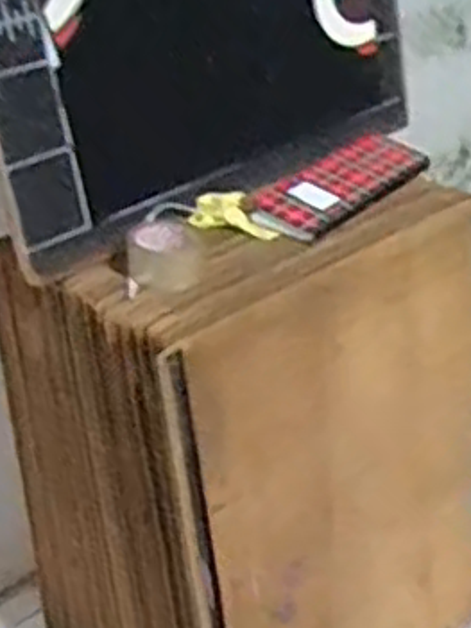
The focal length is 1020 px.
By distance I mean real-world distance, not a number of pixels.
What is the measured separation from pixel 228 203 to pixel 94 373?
301 mm

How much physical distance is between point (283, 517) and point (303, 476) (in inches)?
2.58

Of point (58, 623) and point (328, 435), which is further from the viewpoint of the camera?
point (58, 623)

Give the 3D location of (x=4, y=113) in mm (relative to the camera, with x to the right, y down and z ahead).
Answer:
(-256, -220, 1170)

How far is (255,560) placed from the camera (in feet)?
4.556

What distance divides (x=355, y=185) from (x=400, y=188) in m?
0.066

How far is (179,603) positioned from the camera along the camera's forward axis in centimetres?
148.2

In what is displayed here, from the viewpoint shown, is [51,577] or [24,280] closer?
[24,280]

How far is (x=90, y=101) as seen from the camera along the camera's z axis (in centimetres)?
131.6

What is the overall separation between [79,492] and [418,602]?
625 mm

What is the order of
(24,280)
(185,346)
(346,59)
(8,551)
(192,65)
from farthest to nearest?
1. (8,551)
2. (346,59)
3. (192,65)
4. (24,280)
5. (185,346)

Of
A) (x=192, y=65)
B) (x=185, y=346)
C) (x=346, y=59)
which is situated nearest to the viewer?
(x=185, y=346)

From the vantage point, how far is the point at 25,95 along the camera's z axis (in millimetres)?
1212

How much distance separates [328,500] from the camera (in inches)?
56.26

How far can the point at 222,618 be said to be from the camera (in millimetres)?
1405

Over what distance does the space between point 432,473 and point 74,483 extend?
550 millimetres

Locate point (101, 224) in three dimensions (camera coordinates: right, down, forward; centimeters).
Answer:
(-17.1, -11.2, 132.1)

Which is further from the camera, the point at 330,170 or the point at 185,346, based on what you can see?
the point at 330,170

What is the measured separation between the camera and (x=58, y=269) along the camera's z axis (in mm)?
1309

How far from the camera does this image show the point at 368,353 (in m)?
1.400

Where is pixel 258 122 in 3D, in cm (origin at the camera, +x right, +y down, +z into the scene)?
(3.6, -28.7, 158.9)

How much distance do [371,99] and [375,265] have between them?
410 millimetres

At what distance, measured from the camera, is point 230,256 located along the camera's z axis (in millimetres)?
1335
